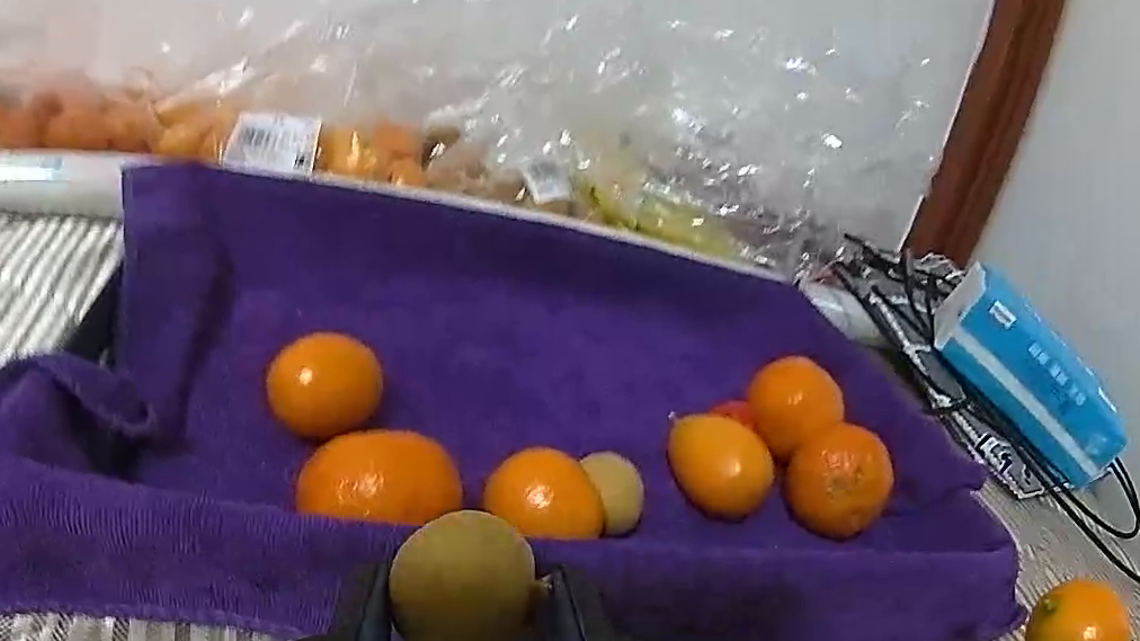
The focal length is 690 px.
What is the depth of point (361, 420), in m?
0.210
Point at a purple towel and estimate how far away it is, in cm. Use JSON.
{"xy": [451, 293], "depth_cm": 30.8}
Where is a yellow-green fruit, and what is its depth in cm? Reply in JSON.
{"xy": [463, 578], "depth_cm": 11.0}
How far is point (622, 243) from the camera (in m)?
0.335
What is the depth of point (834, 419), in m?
0.249
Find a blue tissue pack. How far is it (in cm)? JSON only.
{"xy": [995, 339], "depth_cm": 34.2}
